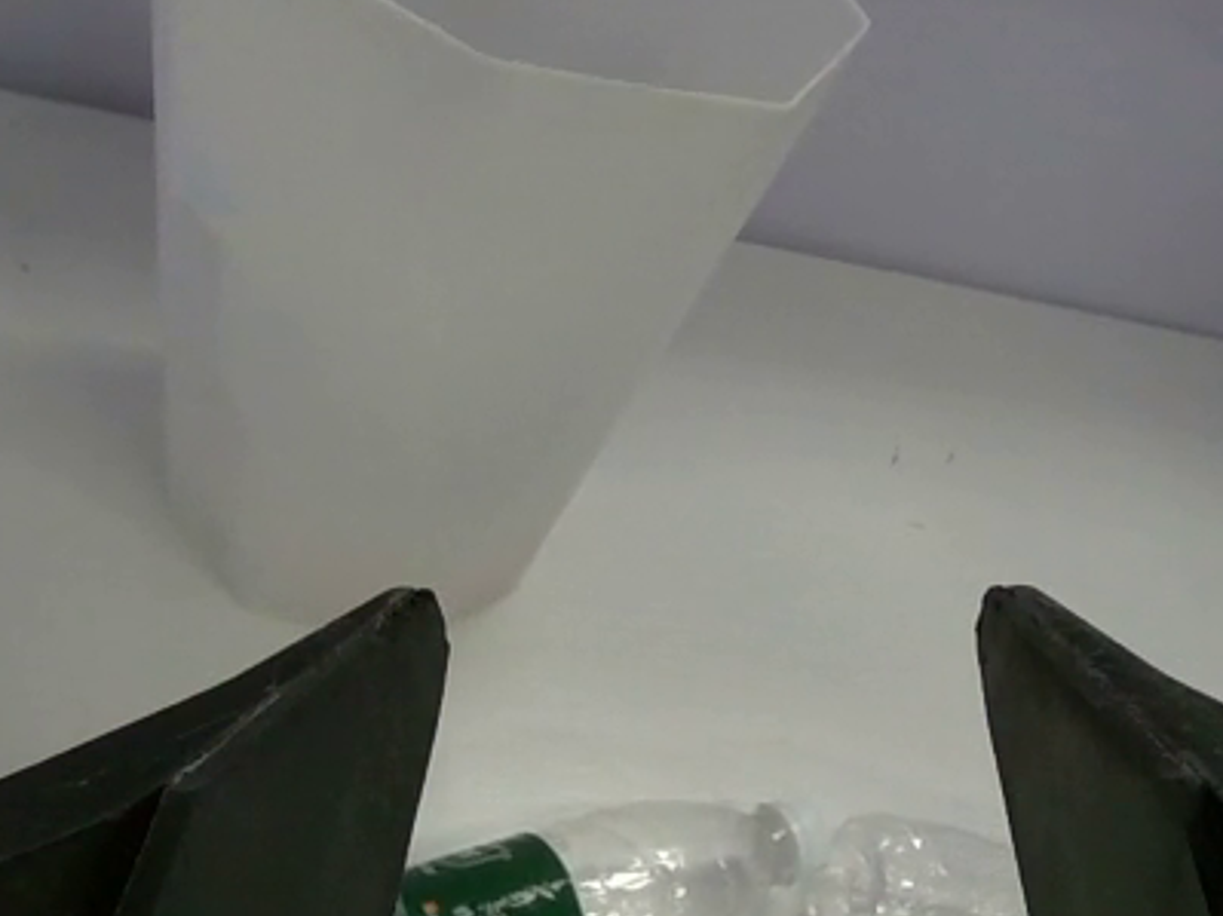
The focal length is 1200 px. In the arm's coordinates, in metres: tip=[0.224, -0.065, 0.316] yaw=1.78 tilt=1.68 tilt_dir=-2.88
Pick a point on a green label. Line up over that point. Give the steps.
Green label: pixel (495, 911)
Going straight down, the gripper lands: below the picture
Error right in the picture ≈ 0.024 m
Error up in the picture ≈ 0.078 m
Picture right, in the arm's axes = (cos(yaw), sin(yaw)) = (cos(1.78), sin(1.78)) = (-0.208, 0.978)
Picture up, in the arm's axes = (-sin(yaw), cos(yaw)) = (-0.978, -0.208)
Move = error right × picture right + error up × picture up = 0.024 × (-0.208, 0.978) + 0.078 × (-0.978, -0.208) = (-0.081, 0.007) m
New position = tip + move = (0.224, -0.065) + (-0.081, 0.007) = (0.143, -0.058) m
Distance to move = √((-0.081)² + 0.007²) = 0.081 m
Lined up to begin with (within 0.02 m)? 0.081 ≥ 0.02, so no
